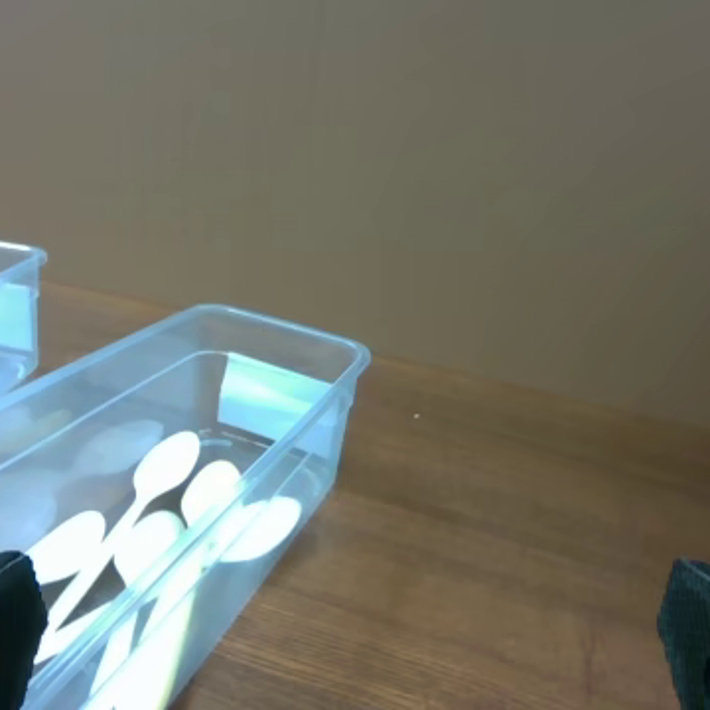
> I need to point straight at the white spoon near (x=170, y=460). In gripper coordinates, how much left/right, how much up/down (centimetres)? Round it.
left by 12 cm, down by 16 cm
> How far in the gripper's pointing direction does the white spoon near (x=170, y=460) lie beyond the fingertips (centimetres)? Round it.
27 cm
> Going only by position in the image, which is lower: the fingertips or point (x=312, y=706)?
point (x=312, y=706)
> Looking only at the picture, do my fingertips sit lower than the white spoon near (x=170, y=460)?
yes
